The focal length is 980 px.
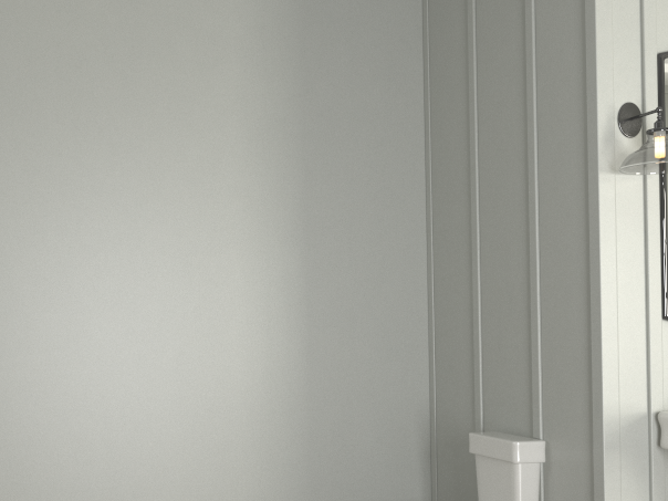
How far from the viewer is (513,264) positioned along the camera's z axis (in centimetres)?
362

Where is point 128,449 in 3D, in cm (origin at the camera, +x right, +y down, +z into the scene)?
(-80, 78, 372)

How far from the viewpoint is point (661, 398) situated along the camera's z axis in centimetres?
317

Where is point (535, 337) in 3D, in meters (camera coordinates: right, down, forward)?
(0.69, 0.30, 3.45)

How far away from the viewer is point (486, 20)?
3837 mm

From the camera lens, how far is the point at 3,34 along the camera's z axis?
12.1ft

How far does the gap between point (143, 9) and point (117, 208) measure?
0.80 metres

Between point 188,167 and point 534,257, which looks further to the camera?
point 188,167

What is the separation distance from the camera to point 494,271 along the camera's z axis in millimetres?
3733

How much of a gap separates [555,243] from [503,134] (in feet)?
1.73

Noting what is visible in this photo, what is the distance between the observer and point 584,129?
325 cm

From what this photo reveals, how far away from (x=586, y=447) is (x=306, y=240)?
143 centimetres

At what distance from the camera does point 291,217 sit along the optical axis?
4.04 metres

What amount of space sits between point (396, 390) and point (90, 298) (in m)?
1.34

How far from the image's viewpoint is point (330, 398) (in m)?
4.04

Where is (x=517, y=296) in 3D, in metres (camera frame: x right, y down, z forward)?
(0.65, 0.17, 3.59)

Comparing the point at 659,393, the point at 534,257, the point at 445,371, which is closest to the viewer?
the point at 659,393

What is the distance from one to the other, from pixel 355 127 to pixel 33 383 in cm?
169

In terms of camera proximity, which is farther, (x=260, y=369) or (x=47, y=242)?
(x=260, y=369)

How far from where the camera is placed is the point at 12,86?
3.68m

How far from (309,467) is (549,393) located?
1.09 m

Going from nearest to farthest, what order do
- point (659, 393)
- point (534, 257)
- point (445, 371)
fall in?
1. point (659, 393)
2. point (534, 257)
3. point (445, 371)

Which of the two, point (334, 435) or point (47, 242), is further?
point (334, 435)
